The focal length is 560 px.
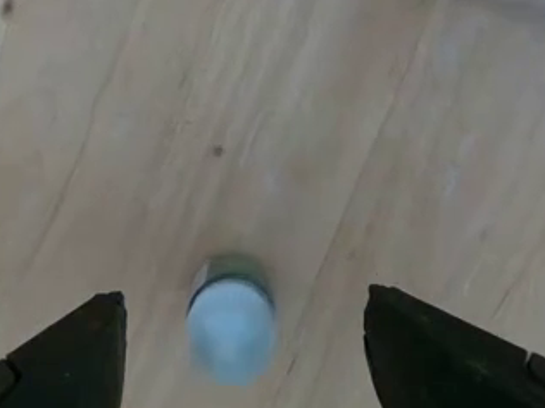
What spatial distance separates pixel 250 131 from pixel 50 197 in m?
0.052

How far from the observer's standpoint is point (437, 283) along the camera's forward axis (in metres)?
0.144

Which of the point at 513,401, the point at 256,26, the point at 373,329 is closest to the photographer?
the point at 513,401

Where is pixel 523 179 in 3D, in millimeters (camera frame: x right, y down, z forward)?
(59, -6, 143)

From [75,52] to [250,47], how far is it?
42mm

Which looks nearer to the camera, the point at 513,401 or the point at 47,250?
the point at 513,401

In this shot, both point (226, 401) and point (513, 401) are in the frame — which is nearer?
point (513, 401)

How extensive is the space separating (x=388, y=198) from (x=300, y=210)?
21mm

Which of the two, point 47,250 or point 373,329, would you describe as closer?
point 373,329

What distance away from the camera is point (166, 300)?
0.454 ft

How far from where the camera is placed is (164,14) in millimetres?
130

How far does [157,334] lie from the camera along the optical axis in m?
0.139

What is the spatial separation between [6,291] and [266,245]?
67mm

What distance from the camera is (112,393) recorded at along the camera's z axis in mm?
89

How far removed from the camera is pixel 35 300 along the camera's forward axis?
135 millimetres

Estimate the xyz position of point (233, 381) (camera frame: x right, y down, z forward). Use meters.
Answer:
(-0.008, 0.034, 0.106)

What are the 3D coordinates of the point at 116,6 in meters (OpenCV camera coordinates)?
(-0.037, -0.047, 0.129)

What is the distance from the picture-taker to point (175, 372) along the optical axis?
0.141m

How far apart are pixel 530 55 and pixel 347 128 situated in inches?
1.77

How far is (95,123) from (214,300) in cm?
5.5

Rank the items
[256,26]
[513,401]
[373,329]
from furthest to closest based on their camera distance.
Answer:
[256,26]
[373,329]
[513,401]

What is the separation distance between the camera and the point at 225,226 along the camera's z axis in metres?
0.138

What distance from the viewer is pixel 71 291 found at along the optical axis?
0.136m
